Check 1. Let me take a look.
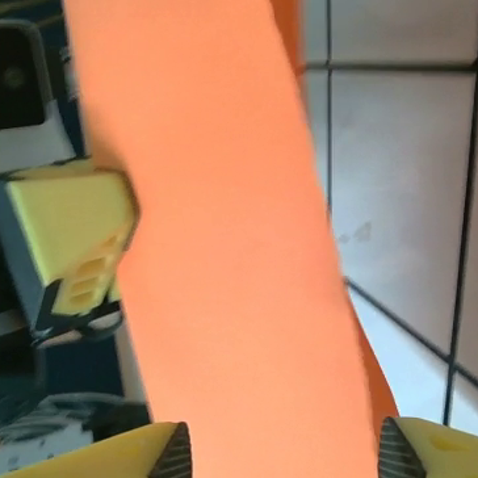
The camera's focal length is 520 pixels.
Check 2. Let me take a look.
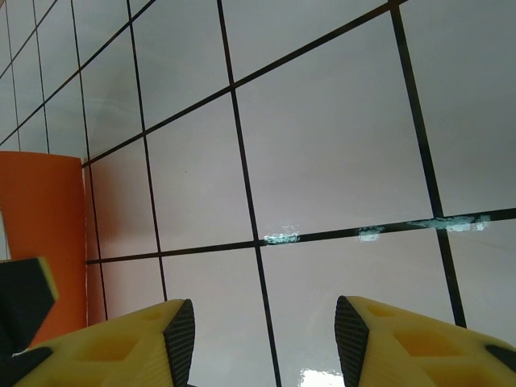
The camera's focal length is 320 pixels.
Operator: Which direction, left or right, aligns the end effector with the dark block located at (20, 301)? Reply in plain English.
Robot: For alignment with the dark block located at (20, 301), the direction of travel is left.
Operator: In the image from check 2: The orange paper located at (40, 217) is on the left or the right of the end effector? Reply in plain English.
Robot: With the gripper as reference, the orange paper located at (40, 217) sits to the left.
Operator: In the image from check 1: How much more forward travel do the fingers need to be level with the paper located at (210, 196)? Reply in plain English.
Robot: Looking down the gripper's axis, the fingertips are behind the paper located at (210, 196) by 57 mm.
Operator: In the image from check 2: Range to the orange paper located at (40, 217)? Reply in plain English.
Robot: The orange paper located at (40, 217) appears at a camera distance of 281 mm.
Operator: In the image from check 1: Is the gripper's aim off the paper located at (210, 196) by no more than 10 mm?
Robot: Nope.
